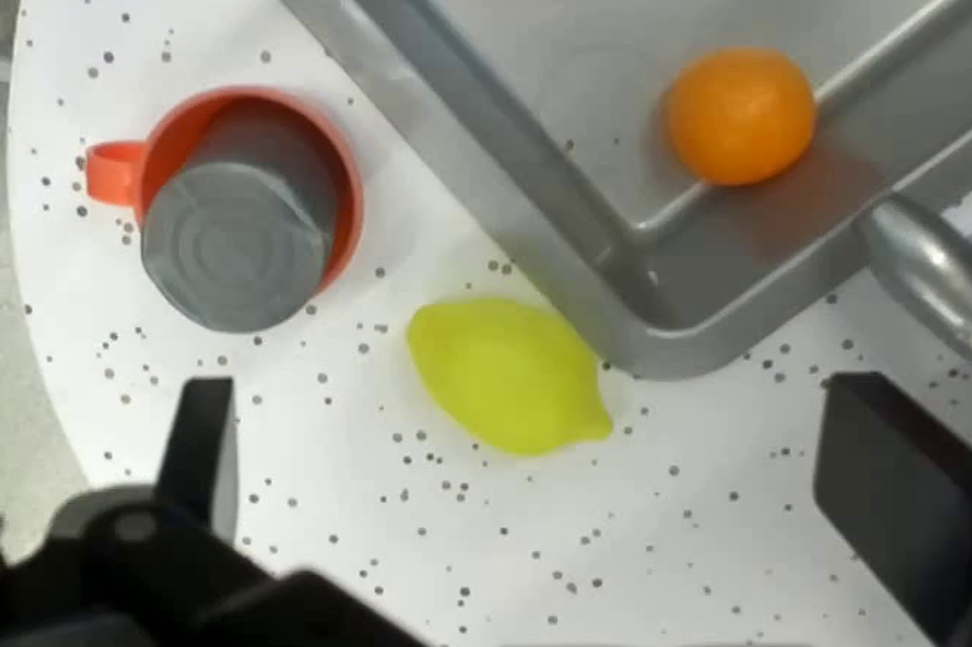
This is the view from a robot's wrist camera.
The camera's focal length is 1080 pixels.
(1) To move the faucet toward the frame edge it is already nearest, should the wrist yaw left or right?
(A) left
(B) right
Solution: A
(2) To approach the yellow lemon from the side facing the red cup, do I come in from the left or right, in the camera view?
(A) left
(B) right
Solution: A
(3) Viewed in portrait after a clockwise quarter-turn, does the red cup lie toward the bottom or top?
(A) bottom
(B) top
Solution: B
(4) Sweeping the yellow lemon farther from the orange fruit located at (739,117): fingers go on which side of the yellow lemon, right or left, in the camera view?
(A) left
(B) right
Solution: B
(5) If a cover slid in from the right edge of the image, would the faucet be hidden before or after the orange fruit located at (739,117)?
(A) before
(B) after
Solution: A
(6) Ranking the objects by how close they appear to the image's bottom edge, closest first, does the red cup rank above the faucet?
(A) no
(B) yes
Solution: A
